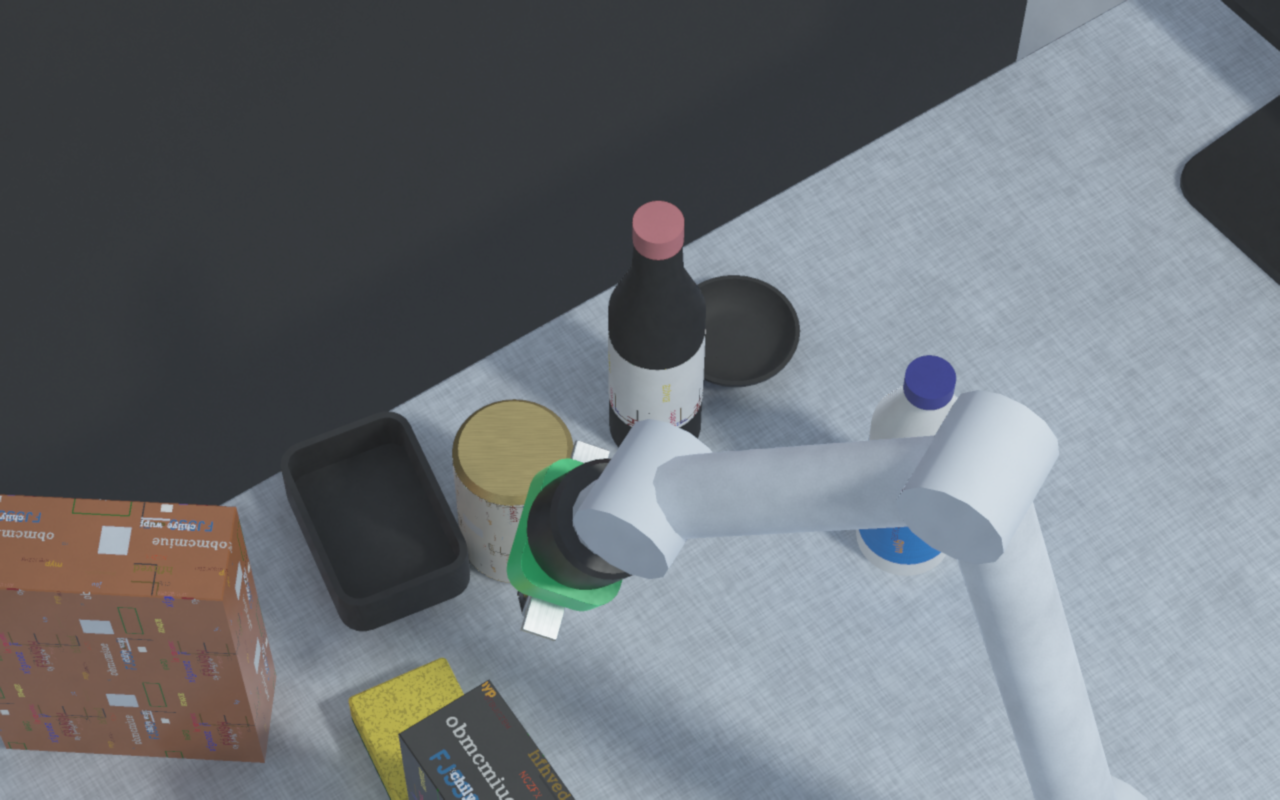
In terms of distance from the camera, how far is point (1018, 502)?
1324 millimetres

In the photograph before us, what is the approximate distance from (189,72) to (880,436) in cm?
64.7

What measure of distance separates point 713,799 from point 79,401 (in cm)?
79.1

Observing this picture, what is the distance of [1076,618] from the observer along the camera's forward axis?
5.961 feet

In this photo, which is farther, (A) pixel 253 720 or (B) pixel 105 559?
(A) pixel 253 720

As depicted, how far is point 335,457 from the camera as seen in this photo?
6.114ft

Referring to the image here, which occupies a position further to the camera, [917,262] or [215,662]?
[917,262]

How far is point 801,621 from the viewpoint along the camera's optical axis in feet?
5.955

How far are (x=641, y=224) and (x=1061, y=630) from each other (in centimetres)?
40.0

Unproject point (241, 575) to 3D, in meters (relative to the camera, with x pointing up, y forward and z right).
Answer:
(-0.099, 1.638, -0.225)

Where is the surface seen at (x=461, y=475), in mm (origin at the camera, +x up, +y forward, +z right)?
(-45, 1744, -107)

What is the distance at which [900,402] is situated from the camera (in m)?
1.705

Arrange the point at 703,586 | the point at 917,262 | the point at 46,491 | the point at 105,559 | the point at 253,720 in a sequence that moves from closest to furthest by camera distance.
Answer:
the point at 105,559
the point at 253,720
the point at 703,586
the point at 917,262
the point at 46,491

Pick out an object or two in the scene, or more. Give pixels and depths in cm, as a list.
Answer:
- can [501,474]: 174.2 cm
- tray [375,521]: 184.7 cm

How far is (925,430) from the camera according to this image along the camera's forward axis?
1701 mm

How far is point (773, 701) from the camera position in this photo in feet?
5.862

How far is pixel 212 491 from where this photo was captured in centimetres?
255.1

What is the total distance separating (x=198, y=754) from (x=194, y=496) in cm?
80.2
